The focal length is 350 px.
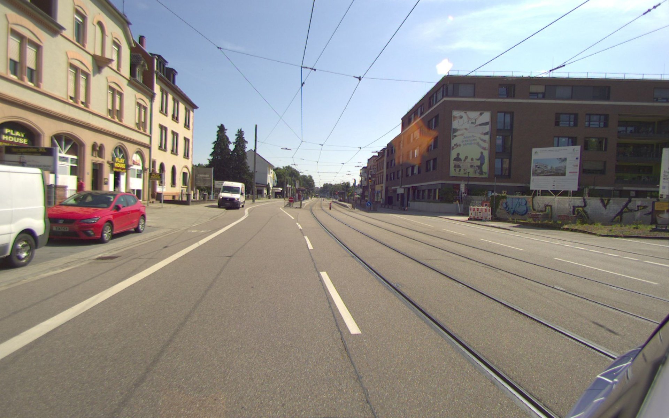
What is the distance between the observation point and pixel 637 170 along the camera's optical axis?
46.9 m

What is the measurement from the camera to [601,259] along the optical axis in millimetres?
9760

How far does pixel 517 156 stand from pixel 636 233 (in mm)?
30016

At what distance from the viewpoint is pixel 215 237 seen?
11.8m

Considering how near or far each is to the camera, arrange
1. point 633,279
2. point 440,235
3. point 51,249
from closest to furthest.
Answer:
point 633,279
point 51,249
point 440,235

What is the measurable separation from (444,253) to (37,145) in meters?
17.1

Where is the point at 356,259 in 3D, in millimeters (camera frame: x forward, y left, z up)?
(8064, -613, -1219)

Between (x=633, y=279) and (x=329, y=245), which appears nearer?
(x=633, y=279)

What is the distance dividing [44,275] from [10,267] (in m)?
1.07

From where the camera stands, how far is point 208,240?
10928mm

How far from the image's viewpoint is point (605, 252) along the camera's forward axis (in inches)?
462

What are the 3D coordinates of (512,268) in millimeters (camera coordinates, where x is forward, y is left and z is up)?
(7773, -4098, -1365)

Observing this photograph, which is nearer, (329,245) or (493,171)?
(329,245)

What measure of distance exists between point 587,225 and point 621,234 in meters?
2.44

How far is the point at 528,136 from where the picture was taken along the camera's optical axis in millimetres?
44496

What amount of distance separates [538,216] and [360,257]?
73.0 feet

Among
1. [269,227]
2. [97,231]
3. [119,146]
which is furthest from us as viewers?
[119,146]

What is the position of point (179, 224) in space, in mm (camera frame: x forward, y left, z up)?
(15737, 6862, -856)

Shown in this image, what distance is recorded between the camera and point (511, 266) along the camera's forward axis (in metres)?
7.96

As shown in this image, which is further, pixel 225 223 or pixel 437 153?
pixel 437 153

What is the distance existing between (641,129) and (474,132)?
2249cm

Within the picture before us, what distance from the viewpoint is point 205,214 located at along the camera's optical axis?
71.5 feet

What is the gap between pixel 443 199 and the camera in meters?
44.5
